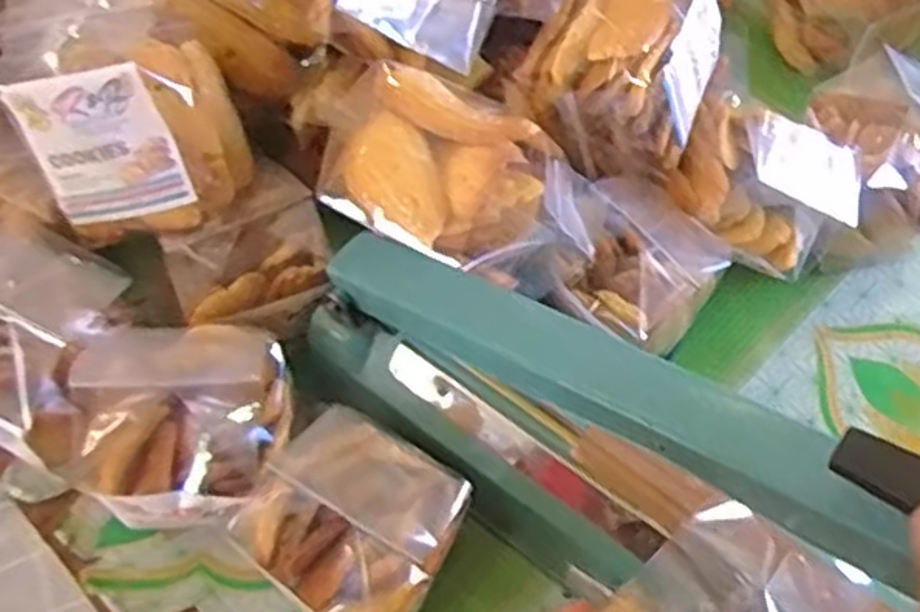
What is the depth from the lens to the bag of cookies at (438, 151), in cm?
44.5
